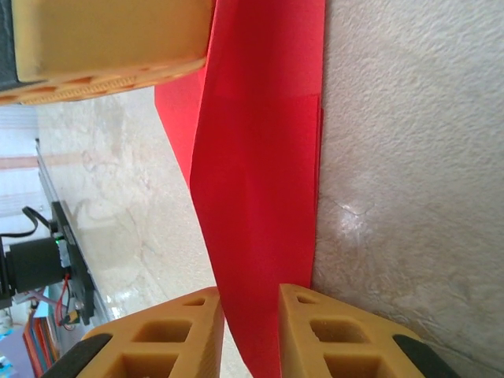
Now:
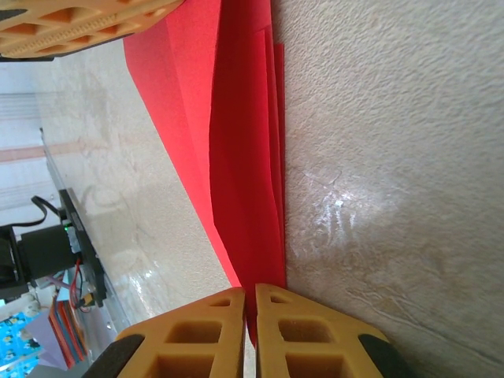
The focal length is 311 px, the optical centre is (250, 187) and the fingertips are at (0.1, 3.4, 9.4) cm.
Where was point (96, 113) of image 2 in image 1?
[108, 129]
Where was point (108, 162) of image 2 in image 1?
[116, 178]
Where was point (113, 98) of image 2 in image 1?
[130, 118]
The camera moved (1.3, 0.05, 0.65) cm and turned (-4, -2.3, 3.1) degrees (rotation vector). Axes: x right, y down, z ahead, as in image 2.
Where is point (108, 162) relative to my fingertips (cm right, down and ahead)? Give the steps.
Same point in image 1: (116, 178)
Lens distortion: small
Corrected for the turn = (116, 178) rotated by (4, 2.3, -3.1) degrees = (129, 163)
Shift in x = 129 - 108 = 21 px
Pixels from centre = 129 - 250 = -121 px
Depth = (focal length * move right - pixels from centre * move ahead) / shift = (311 * 1.3 - (-121) * 0.65) / 21 = (404.3 - (-78.65)) / 21 = 482.95 / 21 = 23.0 cm
Right of the camera = (x - centre x) * depth / focal length = (108 - 250) * 23.0 / 311 = -10.5 cm
Down from the camera = (y - centre y) * depth / focal length = (162 - 187) * 23.0 / 311 = -1.8 cm
From the fingertips = (right, down, depth) - fingertips = (-10.5, -1.8, 23.0) - (0.1, 3.4, 9.4) = (-10.6, -5.2, 13.6) cm
Between the fingers? no
